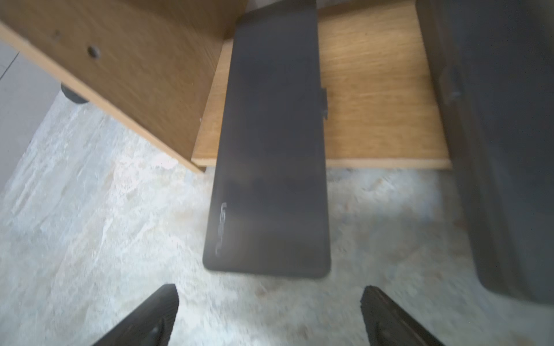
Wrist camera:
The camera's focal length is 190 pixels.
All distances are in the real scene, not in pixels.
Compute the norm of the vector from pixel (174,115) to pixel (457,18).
The distance is about 19.5 cm.

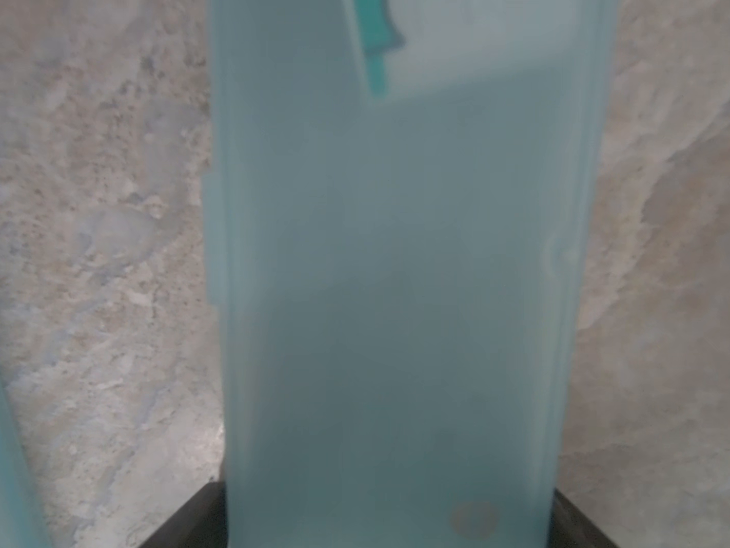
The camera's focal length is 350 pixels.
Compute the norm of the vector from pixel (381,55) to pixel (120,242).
The distance is about 7.8 cm.

